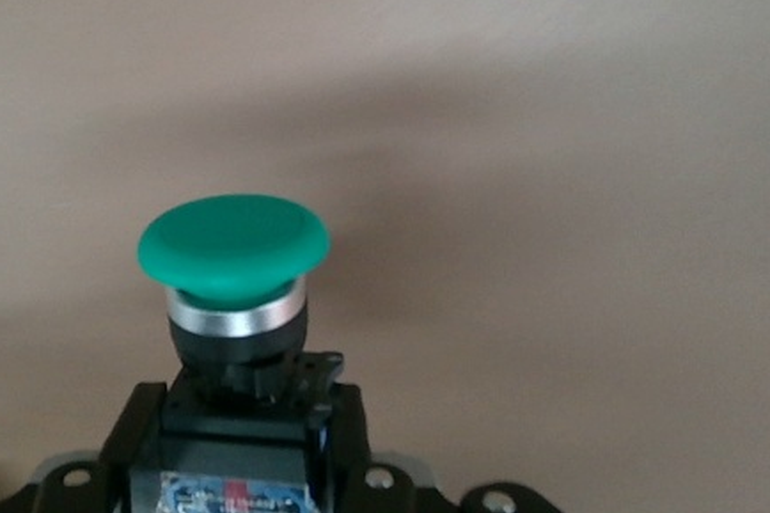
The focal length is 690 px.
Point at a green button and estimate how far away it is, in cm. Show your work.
Pixel: (226, 249)
Opposite edges: (139, 260), (328, 243)
Size in the image = √((328 − 139)² + (260 − 243)²) = 190 px
Real size ≈ 3.9 cm
Depth = focal length × real size / size in the image = 690 × 3.9 / 190 = 14.2 cm
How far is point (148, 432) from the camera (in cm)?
13.8
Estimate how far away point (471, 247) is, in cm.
32.9
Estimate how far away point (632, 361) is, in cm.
32.4
